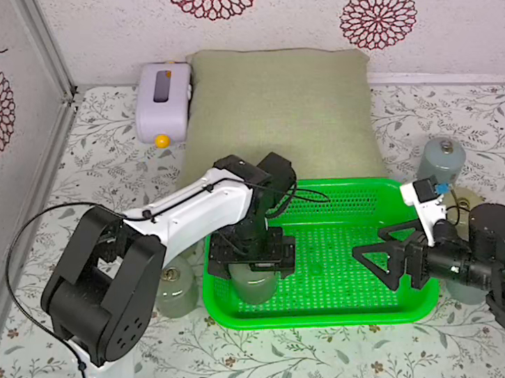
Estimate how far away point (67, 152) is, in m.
1.13
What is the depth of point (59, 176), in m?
1.10
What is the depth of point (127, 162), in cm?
110.1
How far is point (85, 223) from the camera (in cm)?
51.1
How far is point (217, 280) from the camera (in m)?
0.84
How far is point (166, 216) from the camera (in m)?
0.55
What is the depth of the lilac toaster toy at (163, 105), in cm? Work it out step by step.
Real size ≈ 11.6 cm
Opposite edges: (135, 105), (191, 105)
Apparent size = 191 - 135 = 56 px
Focal length ≈ 520 px
Distance = focal length × real size / apparent size = 520 × 11.6 / 56 = 107.7 cm
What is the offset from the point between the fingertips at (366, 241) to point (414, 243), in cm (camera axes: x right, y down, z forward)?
5.1, -1.5, -9.0
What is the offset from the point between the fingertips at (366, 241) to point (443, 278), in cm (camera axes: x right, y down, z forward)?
9.4, 3.4, -7.8
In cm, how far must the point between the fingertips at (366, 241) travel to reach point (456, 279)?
14.5
